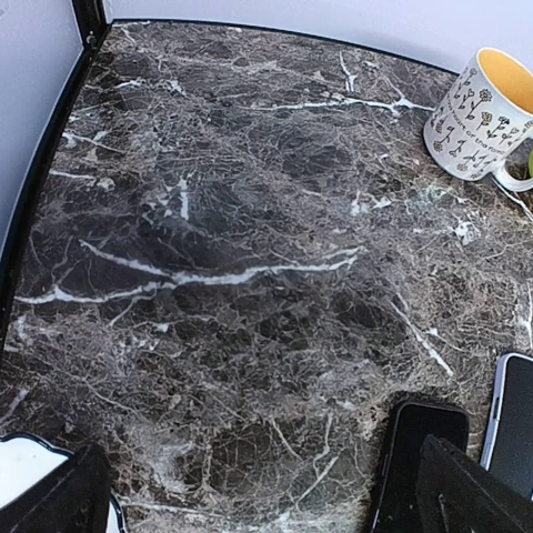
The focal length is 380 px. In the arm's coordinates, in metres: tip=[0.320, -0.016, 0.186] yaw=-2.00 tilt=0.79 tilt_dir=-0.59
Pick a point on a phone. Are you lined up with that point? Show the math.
Phone: at (518, 426)
Going straight down, the gripper lands at: (227, 430)
Error right in the picture ≈ 0.256 m
Error up in the picture ≈ -0.026 m
Picture right, in the arm's axes = (cos(yaw), sin(yaw)) = (cos(-2.00), sin(-2.00)) = (-0.416, -0.909)
Picture up, in the arm's axes = (-sin(yaw), cos(yaw)) = (0.909, -0.416)
Move = error right × picture right + error up × picture up = 0.256 × (-0.416, -0.909) + (-0.026) × (0.909, -0.416) = (-0.130, -0.222) m
Target = tip + move = (0.320, -0.016) + (-0.130, -0.222) = (0.190, -0.238) m
Length of the move = √((-0.130)² + (-0.222)²) = 0.257 m
Lined up (within 0.02 m)? 0.257 ≥ 0.02, so no
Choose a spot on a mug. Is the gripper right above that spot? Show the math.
Mug: at (495, 106)
Going straight down, the gripper lands at: (227, 430)
Error right in the picture ≈ 0.213 m
Error up in the picture ≈ 0.232 m
Picture right, in the arm's axes = (cos(yaw), sin(yaw)) = (cos(-2.00), sin(-2.00)) = (-0.416, -0.909)
Picture up, in the arm's axes = (-sin(yaw), cos(yaw)) = (0.909, -0.416)
Move = error right × picture right + error up × picture up = 0.213 × (-0.416, -0.909) + 0.232 × (0.909, -0.416) = (0.122, -0.290) m
Target = tip + move = (0.320, -0.016) + (0.122, -0.290) = (0.442, -0.306) m
Length of the move = √(0.122² + (-0.290)²) = 0.315 m
Lined up (within 0.02 m)? 0.315 ≥ 0.02, so no
